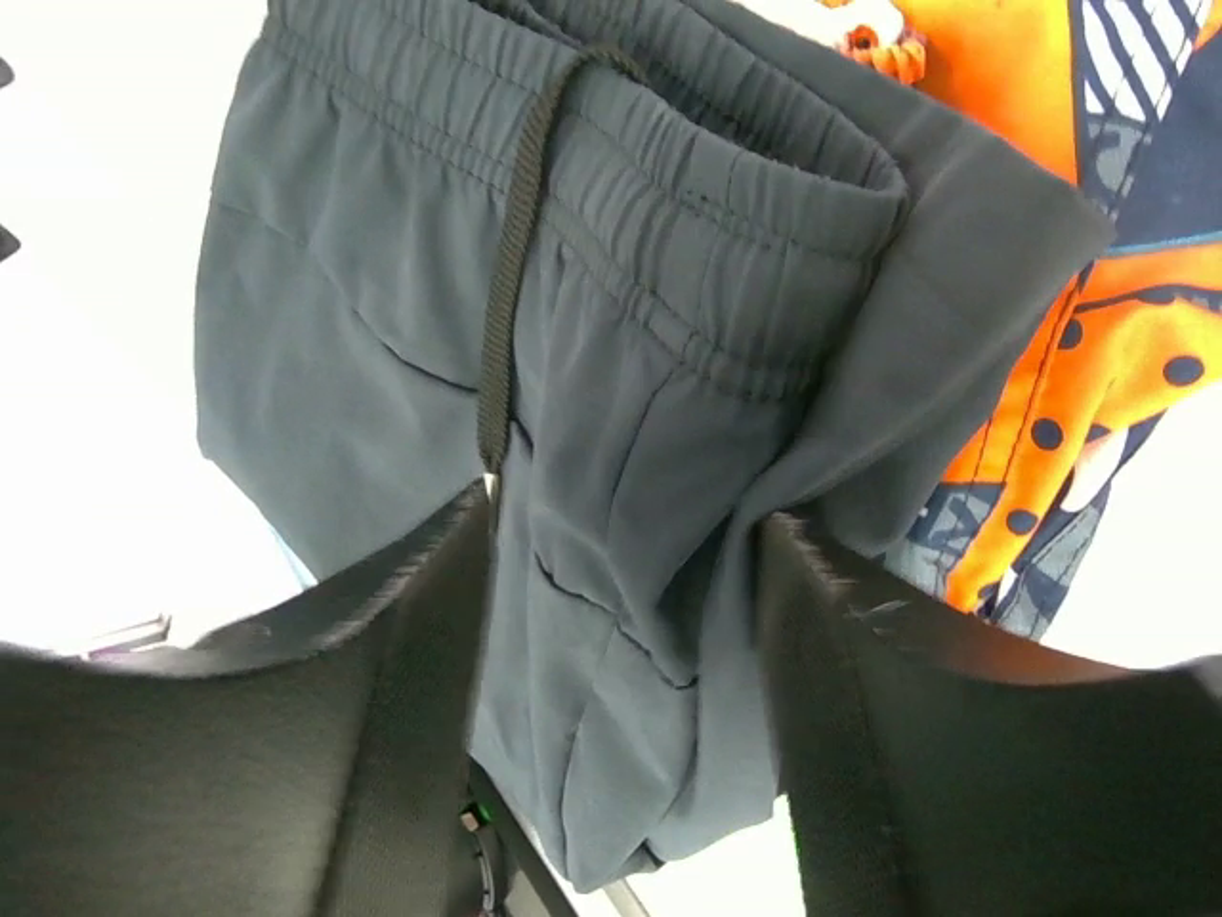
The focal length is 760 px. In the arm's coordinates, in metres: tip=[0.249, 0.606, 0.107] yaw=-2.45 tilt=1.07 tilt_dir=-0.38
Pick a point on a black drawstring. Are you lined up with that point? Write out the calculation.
Black drawstring: at (489, 411)
Going straight down, the gripper lands at: (614, 539)
Error right in the image ≈ -0.057 m
Error up in the image ≈ 0.027 m
Image right, in the arm's axes = (cos(yaw), sin(yaw)) = (cos(-2.45), sin(-2.45)) = (-0.770, -0.638)
Image up, in the arm's axes = (-sin(yaw), cos(yaw)) = (0.638, -0.770)
Move = error right × image right + error up × image up = -0.057 × (-0.770, -0.638) + 0.027 × (0.638, -0.770) = (0.061, 0.016) m
New position = tip + move = (0.249, 0.606) + (0.061, 0.016) = (0.310, 0.622) m
Distance to move = √(0.061² + 0.016²) = 0.063 m
Lined up (within 0.02 m)? 0.063 ≥ 0.02, so no
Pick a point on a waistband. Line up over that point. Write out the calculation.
Waistband: at (745, 205)
Going straight down, the gripper lands at: (614, 539)
Error right in the image ≈ 0.029 m
Error up in the image ≈ 0.060 m
Image right, in the arm's axes = (cos(yaw), sin(yaw)) = (cos(-2.45), sin(-2.45)) = (-0.770, -0.638)
Image up, in the arm's axes = (-sin(yaw), cos(yaw)) = (0.638, -0.770)
Move = error right × image right + error up × image up = 0.029 × (-0.770, -0.638) + 0.060 × (0.638, -0.770) = (0.016, -0.065) m
New position = tip + move = (0.249, 0.606) + (0.016, -0.065) = (0.265, 0.541) m
Distance to move = √(0.016² + (-0.065)²) = 0.067 m
Lined up already (within 0.02 m)? 0.067 ≥ 0.02, so no
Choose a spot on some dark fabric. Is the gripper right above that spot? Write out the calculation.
Dark fabric: at (791, 277)
Going straight down, the gripper lands at: (614, 539)
Error right in the image ≈ 0.035 m
Error up in the image ≈ 0.047 m
Image right, in the arm's axes = (cos(yaw), sin(yaw)) = (cos(-2.45), sin(-2.45)) = (-0.770, -0.638)
Image up, in the arm's axes = (-sin(yaw), cos(yaw)) = (0.638, -0.770)
Move = error right × image right + error up × image up = 0.035 × (-0.770, -0.638) + 0.047 × (0.638, -0.770) = (0.003, -0.059) m
New position = tip + move = (0.249, 0.606) + (0.003, -0.059) = (0.252, 0.547) m
Distance to move = √(0.003² + (-0.059)²) = 0.059 m
Lined up (within 0.02 m)? 0.059 ≥ 0.02, so no
